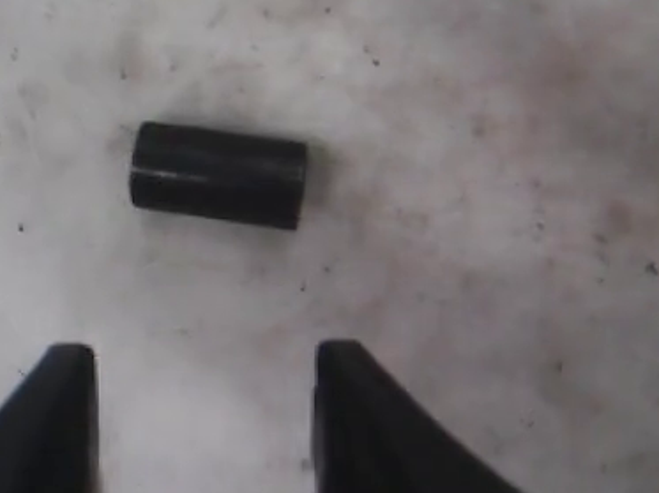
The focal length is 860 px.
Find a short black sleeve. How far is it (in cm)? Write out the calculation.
Location: (219, 174)
Edges: (131, 162), (304, 187)
Size in pixels = sqrt((304 - 131)^2 + (187 - 162)^2) = 175 px
True size ≈ 3.3 cm
Depth = focal length * true size / size in pixels = 860 * 3.3 / 175 = 16.2 cm
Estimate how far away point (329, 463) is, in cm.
10.7
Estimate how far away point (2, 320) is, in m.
0.193
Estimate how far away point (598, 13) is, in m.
0.161
